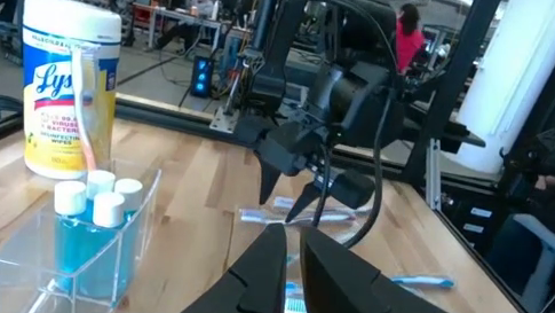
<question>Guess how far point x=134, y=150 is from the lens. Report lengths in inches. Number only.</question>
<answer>24.0</answer>
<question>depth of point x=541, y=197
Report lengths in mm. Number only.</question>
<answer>862</answer>
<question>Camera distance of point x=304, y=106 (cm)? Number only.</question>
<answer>43.0</answer>
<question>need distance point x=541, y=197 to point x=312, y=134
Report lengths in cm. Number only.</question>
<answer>72.5</answer>
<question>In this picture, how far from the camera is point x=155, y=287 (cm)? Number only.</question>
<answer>34.5</answer>
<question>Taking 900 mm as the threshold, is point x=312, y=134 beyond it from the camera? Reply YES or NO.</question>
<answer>NO</answer>
